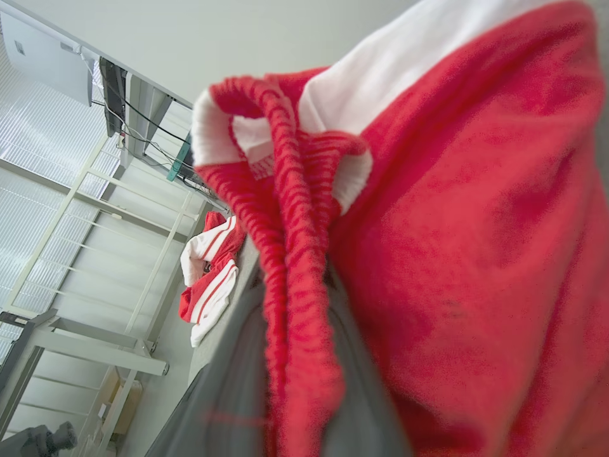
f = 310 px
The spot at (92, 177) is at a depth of 239 centimeters.
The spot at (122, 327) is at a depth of 245 centimeters.
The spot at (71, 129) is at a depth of 220 centimeters.
